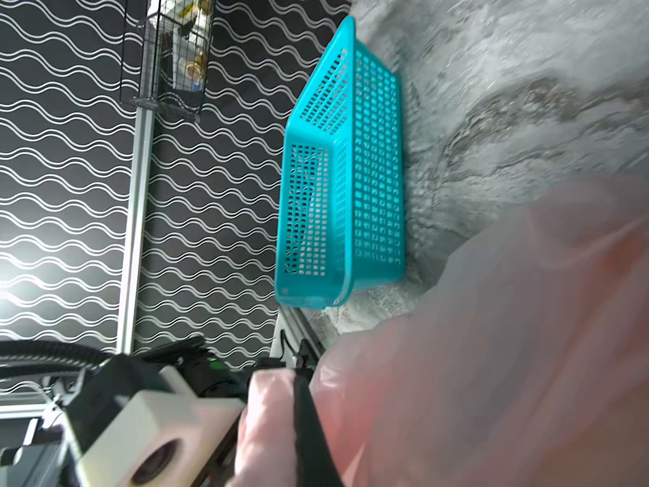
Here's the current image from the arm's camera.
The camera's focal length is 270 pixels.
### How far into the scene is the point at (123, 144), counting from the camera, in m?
0.514 meters

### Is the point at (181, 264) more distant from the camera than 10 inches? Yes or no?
yes

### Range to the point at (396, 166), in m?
0.374 meters

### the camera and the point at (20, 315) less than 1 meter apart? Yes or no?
yes

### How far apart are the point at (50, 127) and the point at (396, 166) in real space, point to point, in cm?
62.6 centimeters

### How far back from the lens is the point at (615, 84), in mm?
209 millimeters

